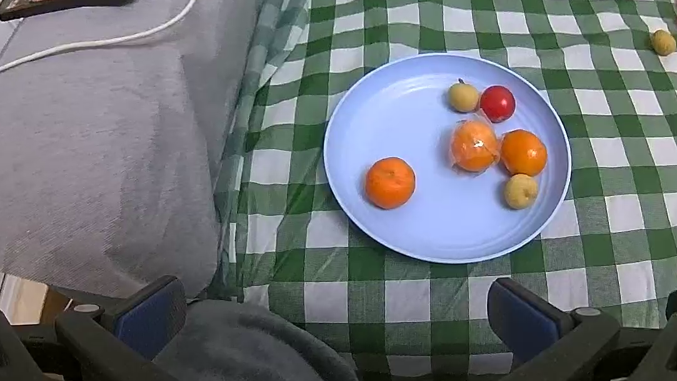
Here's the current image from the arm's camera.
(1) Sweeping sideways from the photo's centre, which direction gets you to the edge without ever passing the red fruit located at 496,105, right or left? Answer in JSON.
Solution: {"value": "left"}
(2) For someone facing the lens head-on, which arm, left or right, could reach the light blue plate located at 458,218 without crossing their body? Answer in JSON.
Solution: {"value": "left"}
